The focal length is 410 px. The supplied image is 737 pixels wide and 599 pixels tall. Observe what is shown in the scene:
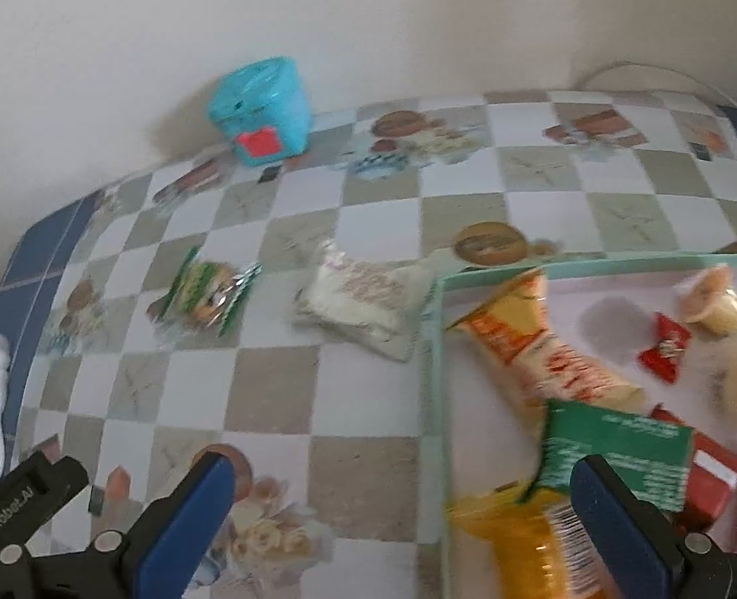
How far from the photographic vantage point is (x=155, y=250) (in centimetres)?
37.8

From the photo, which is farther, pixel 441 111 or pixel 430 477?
pixel 441 111

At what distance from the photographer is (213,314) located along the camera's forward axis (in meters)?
0.287

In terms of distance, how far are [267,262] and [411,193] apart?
130 mm

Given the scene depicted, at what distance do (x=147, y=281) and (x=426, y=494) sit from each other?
1.048 feet

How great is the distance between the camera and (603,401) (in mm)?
170

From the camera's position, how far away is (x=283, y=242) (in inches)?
12.98

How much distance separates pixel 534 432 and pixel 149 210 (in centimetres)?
45.5

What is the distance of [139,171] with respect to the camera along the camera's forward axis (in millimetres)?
473

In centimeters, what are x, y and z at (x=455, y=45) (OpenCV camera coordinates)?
(8.2, -25.8, 34.3)

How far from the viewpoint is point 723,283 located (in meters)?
0.175

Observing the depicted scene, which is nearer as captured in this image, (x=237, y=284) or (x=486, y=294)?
(x=486, y=294)

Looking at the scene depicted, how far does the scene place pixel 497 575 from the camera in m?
0.167

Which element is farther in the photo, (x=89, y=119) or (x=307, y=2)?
(x=89, y=119)

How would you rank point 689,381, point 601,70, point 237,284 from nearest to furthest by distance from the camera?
point 689,381, point 237,284, point 601,70

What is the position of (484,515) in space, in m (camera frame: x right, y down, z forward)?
(0.052, 0.098, 0.160)

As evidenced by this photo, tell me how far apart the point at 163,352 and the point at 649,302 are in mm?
368

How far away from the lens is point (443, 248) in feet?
0.937

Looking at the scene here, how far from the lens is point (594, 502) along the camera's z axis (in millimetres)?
80

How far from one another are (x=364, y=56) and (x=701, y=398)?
0.415m

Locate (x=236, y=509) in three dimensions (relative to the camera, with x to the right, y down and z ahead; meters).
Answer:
(-0.087, 0.131, 0.224)

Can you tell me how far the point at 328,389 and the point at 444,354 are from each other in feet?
0.252

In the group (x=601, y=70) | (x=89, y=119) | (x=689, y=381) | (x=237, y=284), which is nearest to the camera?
(x=689, y=381)
